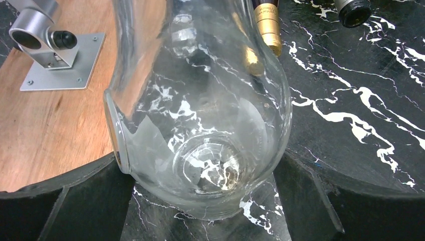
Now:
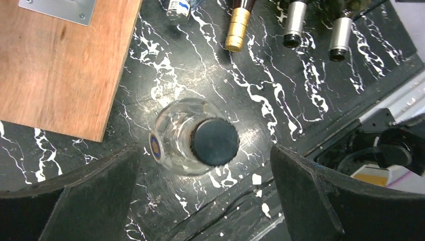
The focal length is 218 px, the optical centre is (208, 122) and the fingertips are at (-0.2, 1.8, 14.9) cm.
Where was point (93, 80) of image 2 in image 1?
[87, 148]
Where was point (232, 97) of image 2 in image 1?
[293, 125]
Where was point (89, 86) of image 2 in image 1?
[82, 157]
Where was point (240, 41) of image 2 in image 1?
[275, 38]
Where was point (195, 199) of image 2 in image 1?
out of view
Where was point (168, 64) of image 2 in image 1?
[187, 108]
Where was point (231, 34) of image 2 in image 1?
[262, 33]
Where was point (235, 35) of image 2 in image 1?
[267, 33]
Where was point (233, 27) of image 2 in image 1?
[262, 26]
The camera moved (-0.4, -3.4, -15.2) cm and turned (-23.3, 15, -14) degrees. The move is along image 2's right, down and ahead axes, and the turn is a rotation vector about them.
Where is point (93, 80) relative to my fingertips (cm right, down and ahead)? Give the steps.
In image 1: (87, 148)
Lens distortion: small
Without the rotation = (87, 148) rotated by (23.3, -15, 14) degrees = (-8, 4)
Shift in x = -8 - 93 = -101 px
Pixels from centre = -8 - 208 = -216 px
Depth = (focal length × move right - pixels from centre × move ahead) / shift = (218 × (-0.4) - (-216) × (-15.2)) / (-101) = (-87.2 - 3283.2) / (-101) = -3370.4 / (-101) = 33.4 cm
Right of the camera ≈ -17.8 cm
Down from the camera ≈ -6.5 cm
Offset = (right, down, depth) - fingertips = (-17.8, -6.5, 33.4) - (-0.2, 1.8, 14.9) = (-17.6, -8.3, 18.5) cm
Between the fingers? no
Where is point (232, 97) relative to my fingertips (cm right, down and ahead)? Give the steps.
In image 1: (293, 125)
Lens distortion: small
Without the rotation = (293, 125) rotated by (23.3, -15, 14) degrees = (243, 49)
Shift in y = 49 - 97 = -48 px
Pixels from centre = 49 - 122 = -73 px
Depth = (focal length × move down - pixels from centre × move ahead) / shift = (218 × (-3.4) - (-73) × (-15.2)) / (-48) = (-741.2 - 1109.6) / (-48) = -1850.8 / (-48) = 38.6 cm
Right of the camera = (x - centre x) × depth / focal length = (232 - 208) × 38.6 / 218 = 4.2 cm
Down from the camera = (y - centre y) × depth / focal length = (97 - 122) × 38.6 / 218 = -4.4 cm
Offset = (right, down, depth) - fingertips = (4.2, -4.4, 38.6) - (-0.2, 1.8, 14.9) = (4.4, -6.2, 23.7) cm
Between the fingers? no
